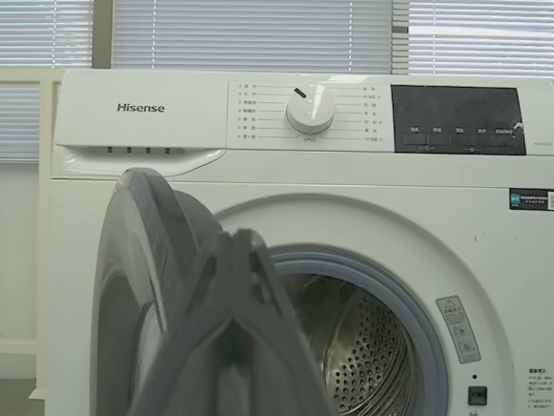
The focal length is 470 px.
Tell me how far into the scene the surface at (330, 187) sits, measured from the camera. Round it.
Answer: 20 inches
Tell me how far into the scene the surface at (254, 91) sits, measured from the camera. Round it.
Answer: 20 inches
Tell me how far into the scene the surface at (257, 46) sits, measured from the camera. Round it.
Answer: 52 inches
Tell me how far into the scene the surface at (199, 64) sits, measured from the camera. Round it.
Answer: 52 inches
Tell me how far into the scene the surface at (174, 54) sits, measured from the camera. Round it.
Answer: 52 inches
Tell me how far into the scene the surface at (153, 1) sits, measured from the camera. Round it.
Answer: 51 inches
